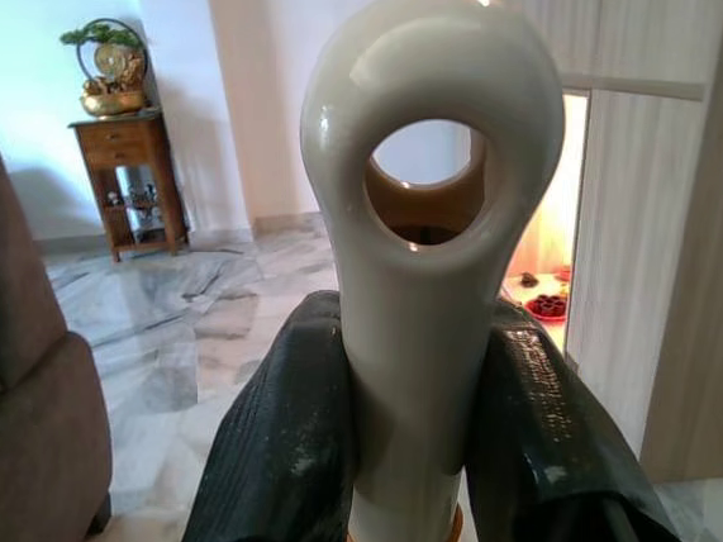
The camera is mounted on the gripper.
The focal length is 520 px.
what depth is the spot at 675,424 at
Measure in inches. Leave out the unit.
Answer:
38.6
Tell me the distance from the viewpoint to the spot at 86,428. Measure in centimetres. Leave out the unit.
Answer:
91.8
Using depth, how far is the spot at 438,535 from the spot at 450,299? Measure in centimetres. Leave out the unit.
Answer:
5.9
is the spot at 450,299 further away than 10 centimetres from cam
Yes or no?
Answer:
No.
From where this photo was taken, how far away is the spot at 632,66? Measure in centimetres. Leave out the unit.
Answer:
95.9
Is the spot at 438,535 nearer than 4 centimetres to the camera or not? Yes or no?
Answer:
No.
